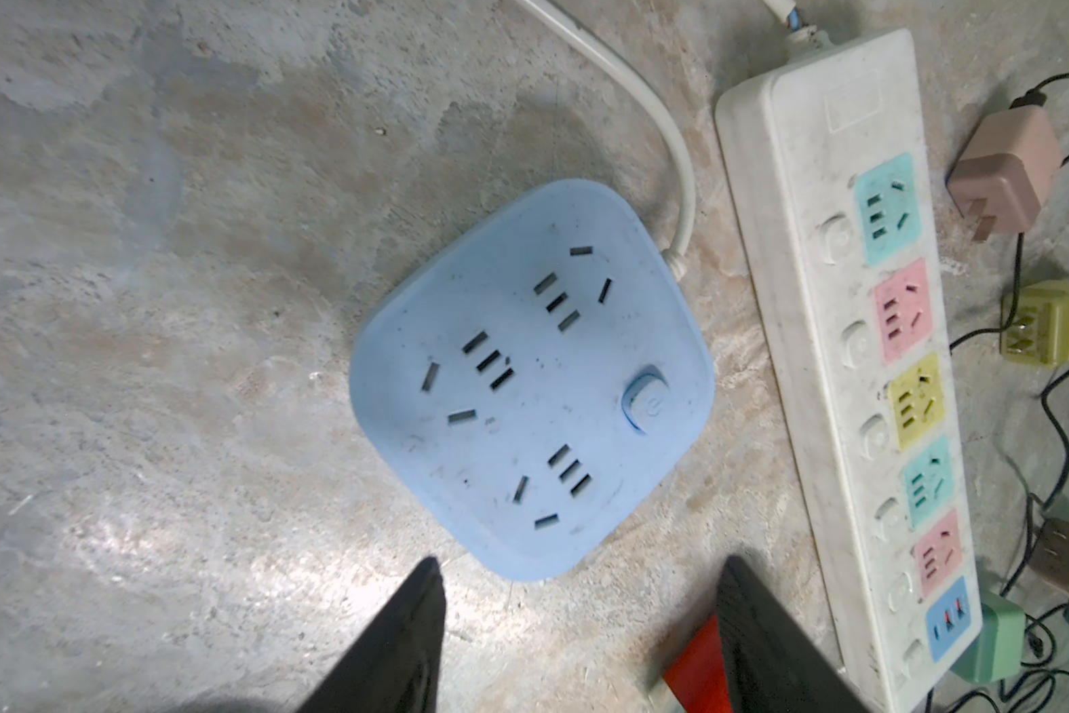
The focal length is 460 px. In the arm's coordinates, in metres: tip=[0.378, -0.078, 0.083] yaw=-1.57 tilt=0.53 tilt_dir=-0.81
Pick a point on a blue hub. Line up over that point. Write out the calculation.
Blue hub: pixel (530, 384)
Going straight down, the gripper lands at: (524, 483)
Offset right in the picture ≈ 0.002 m
Offset up in the picture ≈ 0.028 m
Picture right, in the arm's axes = (cos(yaw), sin(yaw)) = (cos(-1.57), sin(-1.57)) = (0.001, -1.000)
Picture up, in the arm's axes = (-sin(yaw), cos(yaw)) = (1.000, 0.001)
Move = offset right · picture right + offset up · picture up = 0.002 · (0.001, -1.000) + 0.028 · (1.000, 0.001) = (0.028, -0.002) m
New position = tip + move = (0.378, -0.078) + (0.028, -0.002) = (0.406, -0.080) m
Length of the move = √(0.028² + (-0.002)²) = 0.028 m
Lined up to begin with (within 0.02 m)? 0.028 ≥ 0.02, so no
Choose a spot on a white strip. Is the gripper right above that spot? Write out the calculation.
White strip: pixel (854, 357)
Going straight down, the gripper lands at: (524, 483)
Offset right in the picture ≈ 0.139 m
Offset up in the picture ≈ 0.024 m
Picture right, in the arm's axes = (cos(yaw), sin(yaw)) = (cos(-1.57), sin(-1.57)) = (0.001, -1.000)
Picture up, in the arm's axes = (-sin(yaw), cos(yaw)) = (1.000, 0.001)
Move = offset right · picture right + offset up · picture up = 0.139 · (0.001, -1.000) + 0.024 · (1.000, 0.001) = (0.024, -0.139) m
New position = tip + move = (0.378, -0.078) + (0.024, -0.139) = (0.402, -0.217) m
Length of the move = √(0.024² + (-0.139)²) = 0.141 m
Lined up (within 0.02 m)? 0.141 ≥ 0.02, so no
